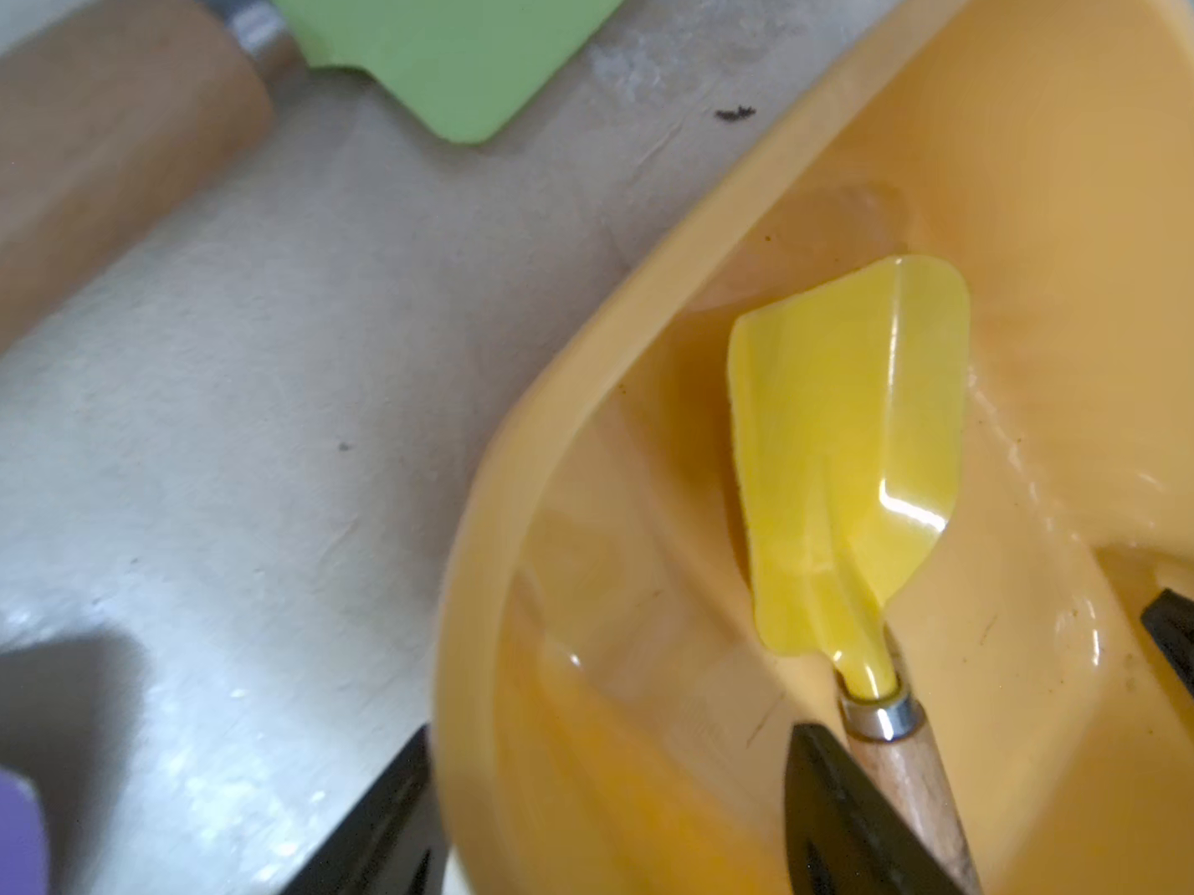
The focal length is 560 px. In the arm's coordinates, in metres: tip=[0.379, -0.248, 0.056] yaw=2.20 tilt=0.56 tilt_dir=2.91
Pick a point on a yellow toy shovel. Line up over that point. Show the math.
Yellow toy shovel: pixel (845, 366)
Going straight down, the gripper lands at: (565, 665)
Offset right in the image ≈ 0.059 m
Offset up in the image ≈ 0.059 m
Image right, in the arm's axes = (cos(yaw), sin(yaw)) = (cos(2.20), sin(2.20)) = (-0.589, 0.808)
Image up, in the arm's axes = (-sin(yaw), cos(yaw)) = (-0.808, -0.589)
Move = offset right × image right + offset up × image up = 0.059 × (-0.589, 0.808) + 0.059 × (-0.808, -0.589) = (-0.082, 0.013) m
Target = tip + move = (0.379, -0.248) + (-0.082, 0.013) = (0.297, -0.235) m
Distance to move = √((-0.082)² + 0.013²) = 0.083 m
Lined up before moving (within 0.02 m)? 0.083 ≥ 0.02, so no
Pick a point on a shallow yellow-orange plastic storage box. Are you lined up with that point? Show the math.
Shallow yellow-orange plastic storage box: pixel (1017, 136)
Going straight down, the gripper lands at: (565, 665)
Offset right in the image ≈ 0.088 m
Offset up in the image ≈ 0.104 m
Image right, in the arm's axes = (cos(yaw), sin(yaw)) = (cos(2.20), sin(2.20)) = (-0.589, 0.808)
Image up, in the arm's axes = (-sin(yaw), cos(yaw)) = (-0.808, -0.589)
Move = offset right × image right + offset up × image up = 0.088 × (-0.589, 0.808) + 0.104 × (-0.808, -0.589) = (-0.136, 0.010) m
Target = tip + move = (0.379, -0.248) + (-0.136, 0.010) = (0.243, -0.238) m
Distance to move = √((-0.136)² + 0.010²) = 0.136 m
Lined up (within 0.02 m)? 0.136 ≥ 0.02, so no
